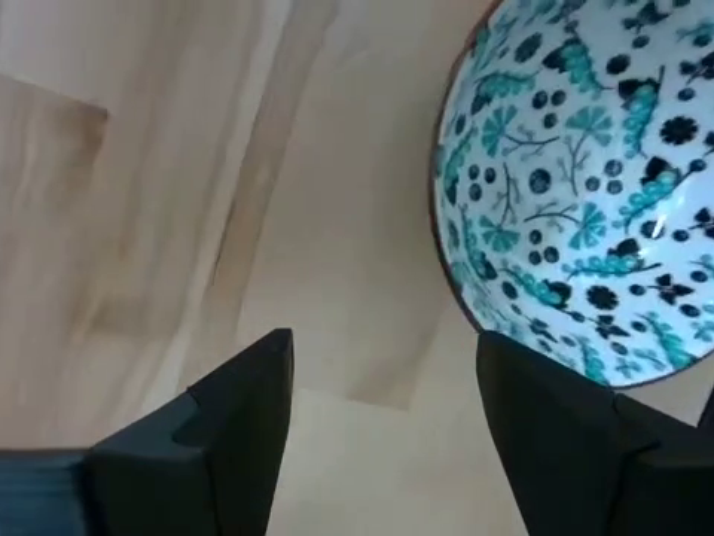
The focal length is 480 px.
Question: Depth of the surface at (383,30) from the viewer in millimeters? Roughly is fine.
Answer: approx. 168 millimetres

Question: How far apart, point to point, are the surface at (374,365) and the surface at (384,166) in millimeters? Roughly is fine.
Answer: approx. 78 millimetres

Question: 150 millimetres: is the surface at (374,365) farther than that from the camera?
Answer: yes

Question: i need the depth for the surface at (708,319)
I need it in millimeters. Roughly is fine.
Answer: approx. 154 millimetres

